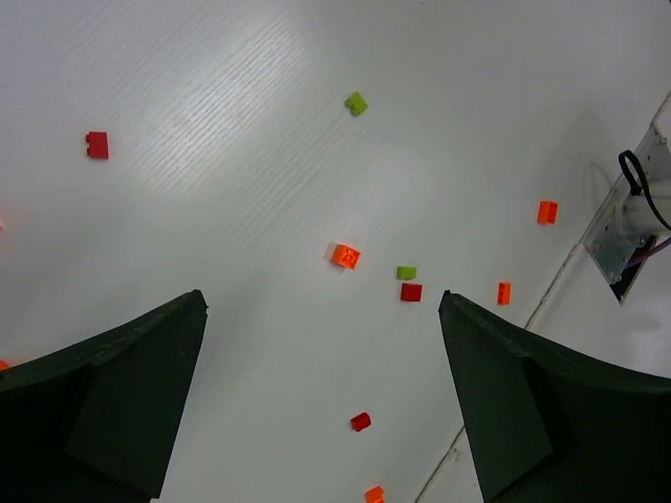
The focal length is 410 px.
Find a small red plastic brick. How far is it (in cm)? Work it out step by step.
Location: (99, 151)
Edge pixels: (97, 132), (97, 158)
Size in the image = 158 - 132 = 26 px
True size ≈ 1.6 cm
Depth = focal length · true size / size in the image = 410 · 1.6 / 26 = 25.2 cm
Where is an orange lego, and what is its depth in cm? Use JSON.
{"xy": [346, 257], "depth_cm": 33.3}
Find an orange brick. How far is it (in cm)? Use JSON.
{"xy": [504, 287], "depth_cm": 43.6}
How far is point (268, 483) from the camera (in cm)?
33.8
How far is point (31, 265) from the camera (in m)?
0.25
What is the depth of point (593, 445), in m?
0.06
